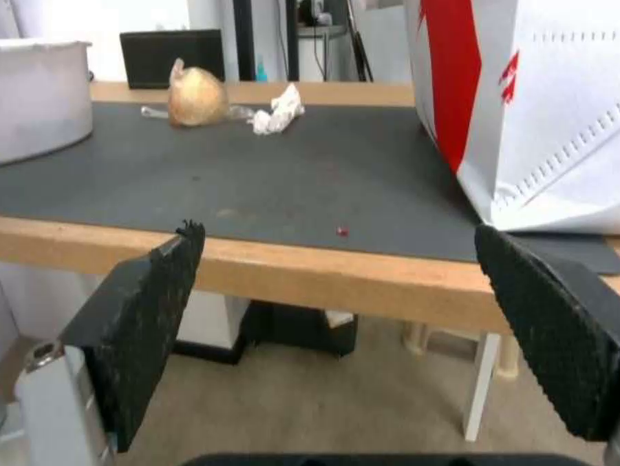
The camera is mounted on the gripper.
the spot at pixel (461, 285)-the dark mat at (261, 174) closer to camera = spot at pixel (461, 285)
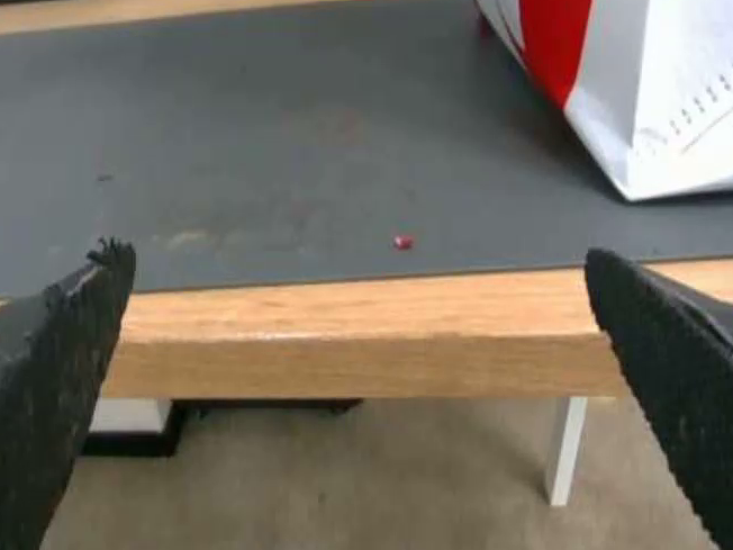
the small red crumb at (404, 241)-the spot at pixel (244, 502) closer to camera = small red crumb at (404, 241)
